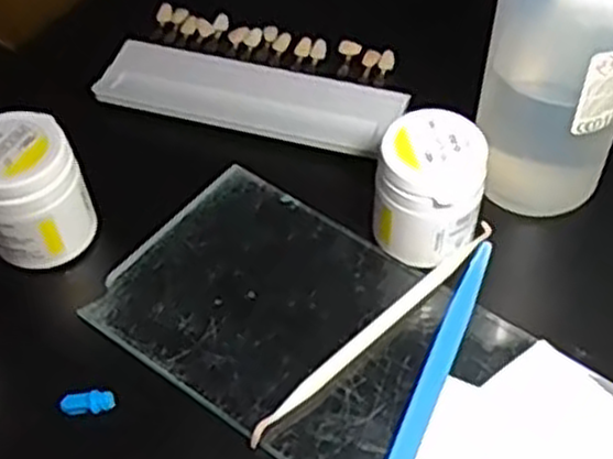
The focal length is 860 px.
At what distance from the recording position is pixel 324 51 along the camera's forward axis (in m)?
0.453

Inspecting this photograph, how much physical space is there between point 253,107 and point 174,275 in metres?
0.125

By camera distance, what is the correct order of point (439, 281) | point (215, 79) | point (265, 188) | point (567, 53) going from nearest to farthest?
point (567, 53) < point (439, 281) < point (265, 188) < point (215, 79)

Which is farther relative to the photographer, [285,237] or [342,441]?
[285,237]

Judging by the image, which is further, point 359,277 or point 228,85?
point 228,85

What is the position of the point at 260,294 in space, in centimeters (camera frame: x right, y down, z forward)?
(-1.9, 2.7, 35.9)

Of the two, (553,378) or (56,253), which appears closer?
(553,378)

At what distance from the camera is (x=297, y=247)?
0.373m

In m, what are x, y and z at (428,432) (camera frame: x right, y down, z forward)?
(0.046, 0.076, 0.315)

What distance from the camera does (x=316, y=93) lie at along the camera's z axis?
44.5 cm

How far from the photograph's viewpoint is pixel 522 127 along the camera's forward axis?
0.360m

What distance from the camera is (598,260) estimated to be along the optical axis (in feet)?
1.479

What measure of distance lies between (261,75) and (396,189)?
140mm

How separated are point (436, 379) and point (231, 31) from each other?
0.743 ft

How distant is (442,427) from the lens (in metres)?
0.318

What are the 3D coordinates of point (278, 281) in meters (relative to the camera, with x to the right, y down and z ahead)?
(-0.012, 0.022, 0.362)

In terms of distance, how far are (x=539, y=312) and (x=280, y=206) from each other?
15.7 cm

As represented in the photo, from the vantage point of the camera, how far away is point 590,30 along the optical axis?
12.04 inches

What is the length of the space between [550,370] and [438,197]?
0.081m

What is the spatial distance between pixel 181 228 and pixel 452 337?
0.129 meters

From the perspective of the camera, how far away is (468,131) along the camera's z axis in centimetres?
34.4

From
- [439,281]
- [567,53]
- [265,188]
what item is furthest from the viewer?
[265,188]

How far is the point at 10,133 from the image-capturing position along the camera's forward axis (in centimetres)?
34.9
